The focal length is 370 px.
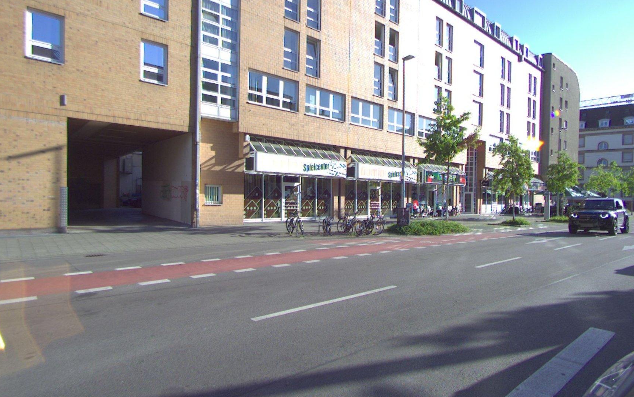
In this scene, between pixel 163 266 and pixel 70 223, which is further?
pixel 70 223

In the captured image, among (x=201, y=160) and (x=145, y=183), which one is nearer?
(x=201, y=160)

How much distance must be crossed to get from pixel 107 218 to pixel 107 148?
27.1ft

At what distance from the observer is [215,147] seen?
61.3 ft

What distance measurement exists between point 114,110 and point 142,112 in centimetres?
108

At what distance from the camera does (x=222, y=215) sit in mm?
19007

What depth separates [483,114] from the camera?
3652cm

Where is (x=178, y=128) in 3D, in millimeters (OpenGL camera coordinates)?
(-6347, 3070, -16748)

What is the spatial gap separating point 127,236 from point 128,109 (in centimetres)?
537

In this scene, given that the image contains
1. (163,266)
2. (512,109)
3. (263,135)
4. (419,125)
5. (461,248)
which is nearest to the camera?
(163,266)

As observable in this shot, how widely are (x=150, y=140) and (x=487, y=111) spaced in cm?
3140

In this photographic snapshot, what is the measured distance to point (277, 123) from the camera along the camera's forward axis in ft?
66.7

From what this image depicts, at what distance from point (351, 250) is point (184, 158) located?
1065 cm

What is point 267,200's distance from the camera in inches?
830

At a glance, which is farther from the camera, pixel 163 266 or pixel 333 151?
pixel 333 151

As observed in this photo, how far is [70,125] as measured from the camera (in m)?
16.6

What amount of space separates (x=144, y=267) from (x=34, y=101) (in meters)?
9.51

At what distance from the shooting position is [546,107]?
47.5 metres

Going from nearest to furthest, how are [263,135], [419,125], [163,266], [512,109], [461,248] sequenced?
1. [163,266]
2. [461,248]
3. [263,135]
4. [419,125]
5. [512,109]

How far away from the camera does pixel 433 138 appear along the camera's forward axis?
2087 cm

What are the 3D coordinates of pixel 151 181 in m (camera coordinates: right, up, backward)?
(-9.96, 1.01, -21.97)

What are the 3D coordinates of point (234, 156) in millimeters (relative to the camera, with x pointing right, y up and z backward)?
(-4360, 2131, -19375)

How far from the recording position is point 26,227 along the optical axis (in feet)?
43.2
